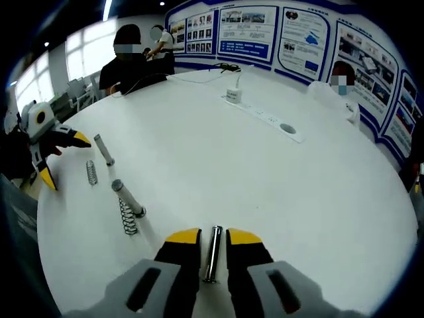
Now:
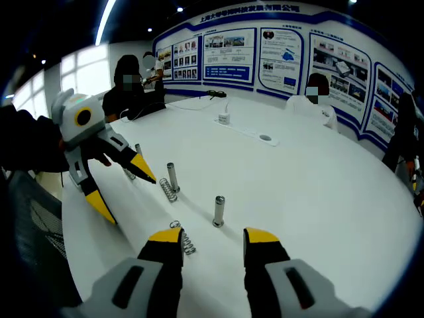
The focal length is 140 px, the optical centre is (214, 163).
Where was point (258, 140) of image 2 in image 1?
[277, 129]
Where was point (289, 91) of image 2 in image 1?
[310, 76]
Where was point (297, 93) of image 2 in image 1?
[319, 80]
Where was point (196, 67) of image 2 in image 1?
[211, 41]
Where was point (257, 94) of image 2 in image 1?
[275, 74]
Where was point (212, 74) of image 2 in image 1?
[228, 49]
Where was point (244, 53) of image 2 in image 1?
[264, 31]
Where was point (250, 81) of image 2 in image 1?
[268, 59]
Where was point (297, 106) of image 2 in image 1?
[319, 94]
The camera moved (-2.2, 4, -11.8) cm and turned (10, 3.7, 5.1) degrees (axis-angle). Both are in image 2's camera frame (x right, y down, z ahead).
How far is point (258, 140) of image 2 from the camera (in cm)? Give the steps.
In image 1: (277, 129)
Lens distortion: too large to triangulate
Depth by eye ≈ 41.0 cm
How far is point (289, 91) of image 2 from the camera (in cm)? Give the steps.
In image 1: (310, 76)
Lens distortion: too large to triangulate
Depth by eye ≈ 160.7 cm
